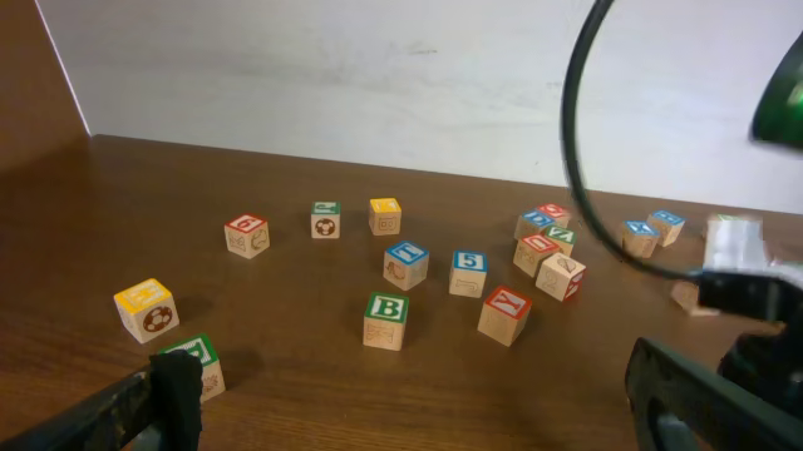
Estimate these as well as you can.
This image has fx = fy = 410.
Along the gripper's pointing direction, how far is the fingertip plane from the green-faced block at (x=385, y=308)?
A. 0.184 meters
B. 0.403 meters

A.

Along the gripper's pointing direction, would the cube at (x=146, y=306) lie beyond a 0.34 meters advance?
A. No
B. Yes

A.

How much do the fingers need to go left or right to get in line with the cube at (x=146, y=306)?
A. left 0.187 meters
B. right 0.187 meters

A.

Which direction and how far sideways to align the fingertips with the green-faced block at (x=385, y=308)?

Left 0.012 meters

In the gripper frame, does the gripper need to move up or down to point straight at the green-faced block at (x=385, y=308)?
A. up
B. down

B.

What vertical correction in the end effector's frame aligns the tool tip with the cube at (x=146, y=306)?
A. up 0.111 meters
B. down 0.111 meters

B.

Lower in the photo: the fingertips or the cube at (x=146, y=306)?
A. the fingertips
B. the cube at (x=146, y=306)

A.

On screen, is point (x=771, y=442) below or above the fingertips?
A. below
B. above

A.

